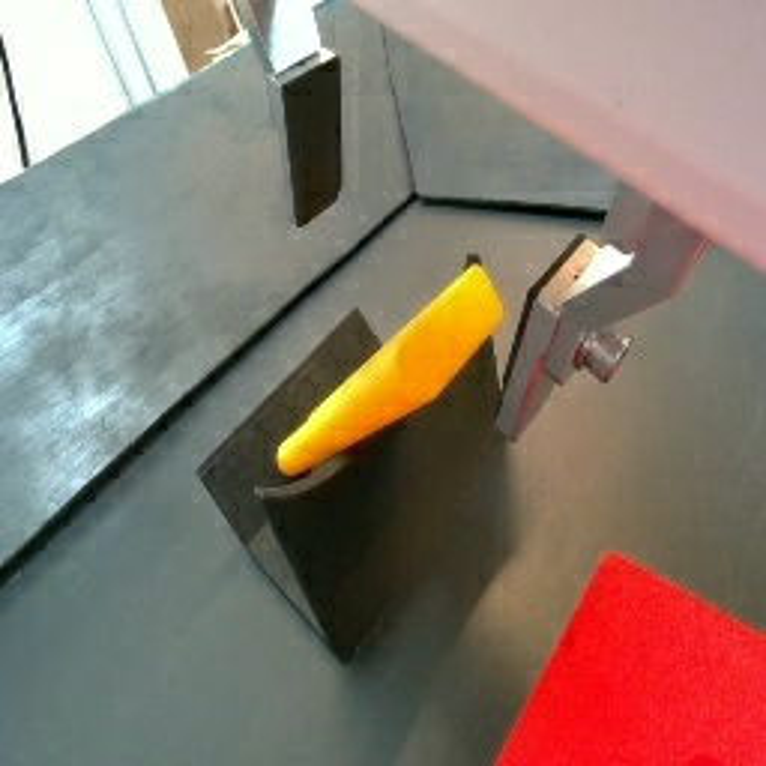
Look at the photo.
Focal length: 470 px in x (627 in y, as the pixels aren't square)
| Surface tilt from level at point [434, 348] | 59° |
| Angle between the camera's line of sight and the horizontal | 34° |
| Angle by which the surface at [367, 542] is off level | 89° |
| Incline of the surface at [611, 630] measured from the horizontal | 0° |
